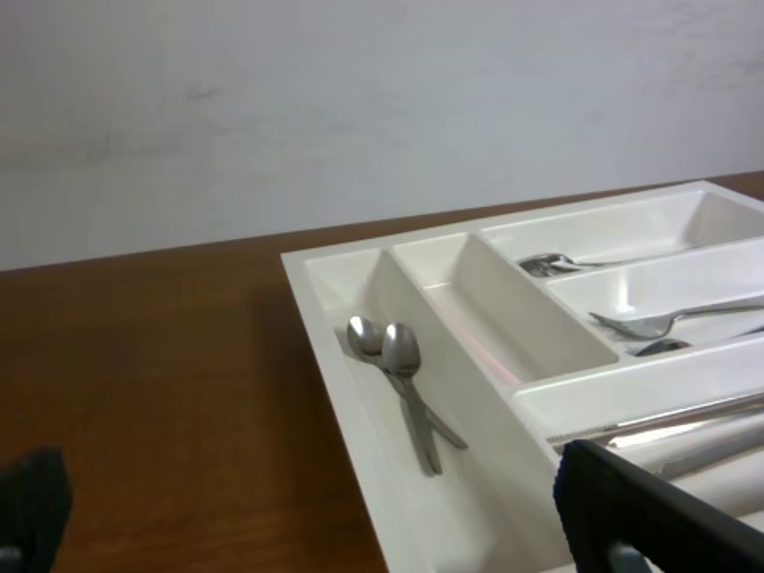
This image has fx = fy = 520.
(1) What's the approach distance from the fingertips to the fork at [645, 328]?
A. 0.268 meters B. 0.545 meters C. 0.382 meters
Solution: A.
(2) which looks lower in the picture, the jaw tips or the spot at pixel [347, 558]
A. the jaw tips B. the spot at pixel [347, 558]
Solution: B.
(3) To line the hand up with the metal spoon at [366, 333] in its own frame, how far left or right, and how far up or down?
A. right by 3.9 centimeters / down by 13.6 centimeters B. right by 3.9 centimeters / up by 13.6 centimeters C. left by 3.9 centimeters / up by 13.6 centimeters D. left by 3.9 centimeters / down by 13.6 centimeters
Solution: A.
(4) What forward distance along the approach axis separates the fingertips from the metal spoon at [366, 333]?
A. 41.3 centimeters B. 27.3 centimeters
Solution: B.
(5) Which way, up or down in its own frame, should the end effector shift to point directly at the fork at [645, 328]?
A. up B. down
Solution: B.
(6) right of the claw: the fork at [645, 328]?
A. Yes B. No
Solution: A.
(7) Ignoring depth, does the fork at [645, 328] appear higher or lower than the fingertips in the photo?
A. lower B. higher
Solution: B.
